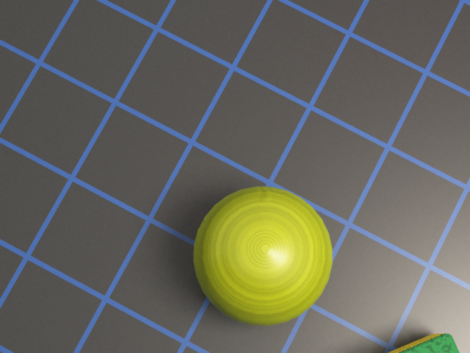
<question>distance from point (x=46, y=293) to the ball at (x=262, y=256)? In cm, please.</question>
<answer>13.7 cm</answer>
<question>distance from point (x=219, y=234) to point (x=174, y=43)? In cm, please.</question>
<answer>13.7 cm</answer>
<question>distance from point (x=261, y=239) to point (x=404, y=171)? In cm, please.</question>
<answer>12.0 cm</answer>
<question>distance from point (x=90, y=176) to point (x=168, y=15)? In cm, please.</question>
<answer>10.5 cm</answer>
<question>How far from the camera would you say the ball at (x=262, y=256) is? In cm, please.</question>
<answer>43.0 cm</answer>
<question>Say the depth of point (x=168, y=15). In cm, please.</question>
<answer>52.6 cm</answer>
